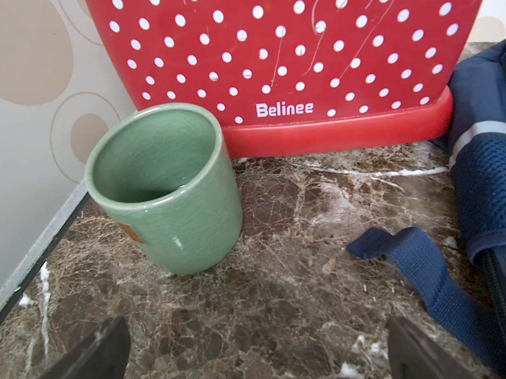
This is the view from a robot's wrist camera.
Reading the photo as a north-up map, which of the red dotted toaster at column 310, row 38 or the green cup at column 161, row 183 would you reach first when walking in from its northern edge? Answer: The red dotted toaster.
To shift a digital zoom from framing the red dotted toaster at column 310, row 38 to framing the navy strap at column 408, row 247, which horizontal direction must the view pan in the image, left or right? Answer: Right.
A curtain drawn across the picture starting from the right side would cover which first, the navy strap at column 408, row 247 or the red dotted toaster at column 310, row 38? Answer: The navy strap.
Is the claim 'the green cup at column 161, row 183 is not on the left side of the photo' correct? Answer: No.
